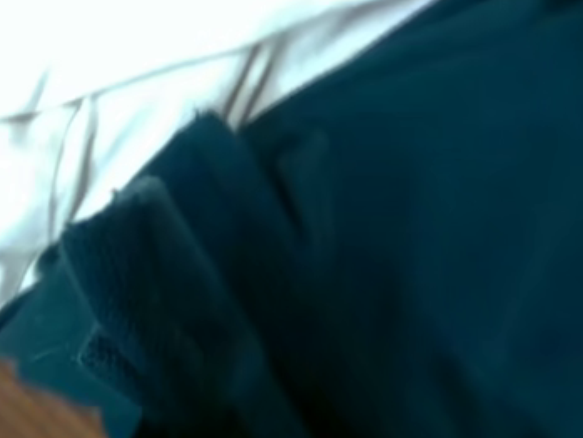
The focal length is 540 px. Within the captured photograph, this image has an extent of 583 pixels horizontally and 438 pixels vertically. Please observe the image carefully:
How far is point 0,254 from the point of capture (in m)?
0.13

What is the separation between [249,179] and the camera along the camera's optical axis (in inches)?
5.42

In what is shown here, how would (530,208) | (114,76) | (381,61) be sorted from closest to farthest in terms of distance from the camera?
1. (114,76)
2. (381,61)
3. (530,208)

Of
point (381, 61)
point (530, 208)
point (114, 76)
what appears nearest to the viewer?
point (114, 76)

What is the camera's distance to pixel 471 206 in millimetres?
173

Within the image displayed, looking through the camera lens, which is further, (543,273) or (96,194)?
(543,273)

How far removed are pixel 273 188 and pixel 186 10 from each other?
0.05m

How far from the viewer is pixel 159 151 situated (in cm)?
12.8

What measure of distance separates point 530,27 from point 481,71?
0.02 metres

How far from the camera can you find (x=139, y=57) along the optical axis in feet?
0.41

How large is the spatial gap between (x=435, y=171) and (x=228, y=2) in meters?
0.08

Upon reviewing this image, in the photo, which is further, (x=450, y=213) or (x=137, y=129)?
(x=450, y=213)

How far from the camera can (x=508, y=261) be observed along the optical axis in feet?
0.60

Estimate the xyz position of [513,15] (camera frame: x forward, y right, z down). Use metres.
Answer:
(0.160, 0.059, -0.055)

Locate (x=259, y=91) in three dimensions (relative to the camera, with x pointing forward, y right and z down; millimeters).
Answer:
(142, -9, -33)

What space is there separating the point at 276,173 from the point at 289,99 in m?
0.02

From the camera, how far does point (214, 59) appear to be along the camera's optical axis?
13.1cm

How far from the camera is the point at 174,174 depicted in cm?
12.8

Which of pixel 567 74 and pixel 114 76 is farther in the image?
pixel 567 74

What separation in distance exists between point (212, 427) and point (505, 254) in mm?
130

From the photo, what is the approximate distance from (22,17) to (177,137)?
0.05 meters

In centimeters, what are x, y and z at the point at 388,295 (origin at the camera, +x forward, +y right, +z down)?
(17.0, 2.8, 2.3)

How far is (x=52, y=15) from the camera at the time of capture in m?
0.12
